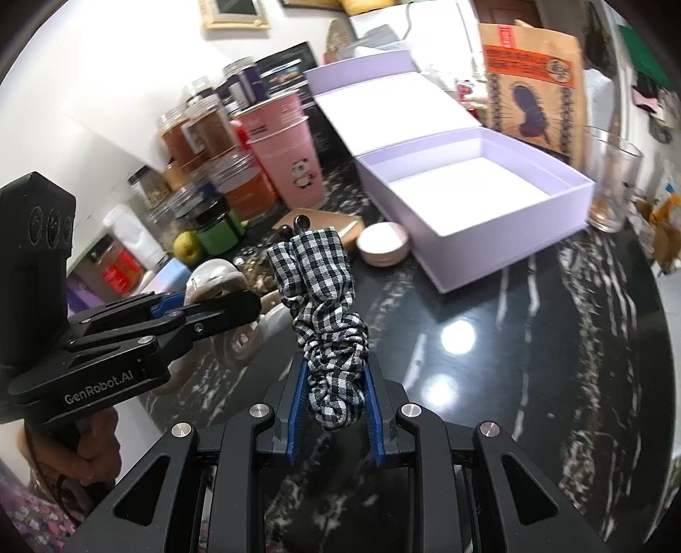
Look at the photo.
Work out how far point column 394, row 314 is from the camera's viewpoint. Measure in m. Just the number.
0.214
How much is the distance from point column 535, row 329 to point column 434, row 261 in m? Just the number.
0.101
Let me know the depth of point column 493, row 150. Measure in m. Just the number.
0.310
